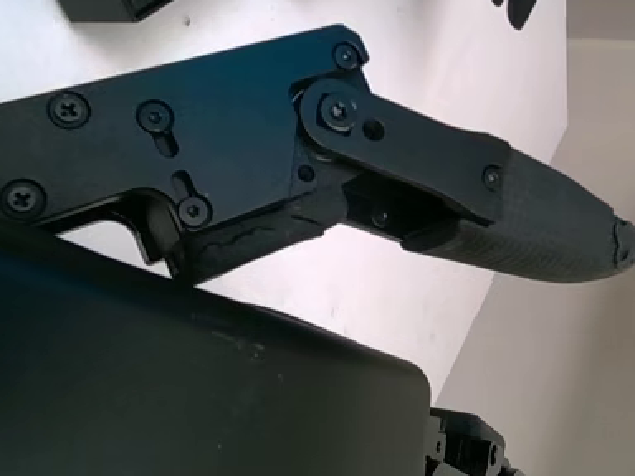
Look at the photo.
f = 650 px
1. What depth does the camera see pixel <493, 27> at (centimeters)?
That's 62.1 centimeters.
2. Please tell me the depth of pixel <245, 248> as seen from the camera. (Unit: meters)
Roughly 0.085 meters from the viewpoint.
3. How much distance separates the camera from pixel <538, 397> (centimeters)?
89.8 centimeters or so.
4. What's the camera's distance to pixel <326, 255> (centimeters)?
I'd say 44.4 centimeters.
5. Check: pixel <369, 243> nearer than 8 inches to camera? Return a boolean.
False
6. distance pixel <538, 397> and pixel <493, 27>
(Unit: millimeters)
~532 millimeters
